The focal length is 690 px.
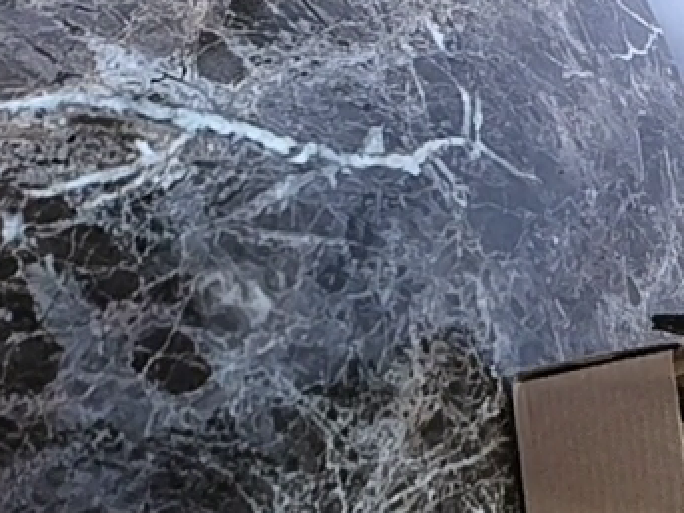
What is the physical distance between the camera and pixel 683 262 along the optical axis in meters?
0.405

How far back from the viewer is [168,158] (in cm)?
16.3

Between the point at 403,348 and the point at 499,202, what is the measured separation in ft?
0.290

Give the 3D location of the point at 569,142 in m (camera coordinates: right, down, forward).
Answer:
(0.112, -0.057, 0.324)

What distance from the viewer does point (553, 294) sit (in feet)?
0.891

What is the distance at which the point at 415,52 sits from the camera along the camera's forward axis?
0.250m

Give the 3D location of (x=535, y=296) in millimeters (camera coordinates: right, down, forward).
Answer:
(76, 15, 261)

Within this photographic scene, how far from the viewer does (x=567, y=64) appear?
0.354 metres

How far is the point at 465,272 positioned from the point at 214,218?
3.92 inches

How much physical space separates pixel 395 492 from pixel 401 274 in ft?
0.215

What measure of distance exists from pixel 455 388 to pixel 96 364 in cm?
11.8

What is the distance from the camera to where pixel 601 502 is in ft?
0.647

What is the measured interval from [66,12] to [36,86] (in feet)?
0.077

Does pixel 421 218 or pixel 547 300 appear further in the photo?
pixel 547 300

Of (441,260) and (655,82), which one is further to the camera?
(655,82)

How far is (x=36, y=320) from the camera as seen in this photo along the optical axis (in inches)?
5.09

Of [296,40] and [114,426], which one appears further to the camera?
[296,40]

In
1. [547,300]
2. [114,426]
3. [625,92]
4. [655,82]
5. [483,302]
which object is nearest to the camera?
[114,426]

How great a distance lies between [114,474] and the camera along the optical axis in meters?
0.131

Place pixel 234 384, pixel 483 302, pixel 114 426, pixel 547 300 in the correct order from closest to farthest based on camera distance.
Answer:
1. pixel 114 426
2. pixel 234 384
3. pixel 483 302
4. pixel 547 300

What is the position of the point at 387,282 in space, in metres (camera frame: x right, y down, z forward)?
(0.014, 0.008, 0.204)

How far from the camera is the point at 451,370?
213 millimetres

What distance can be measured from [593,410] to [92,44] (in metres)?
0.179
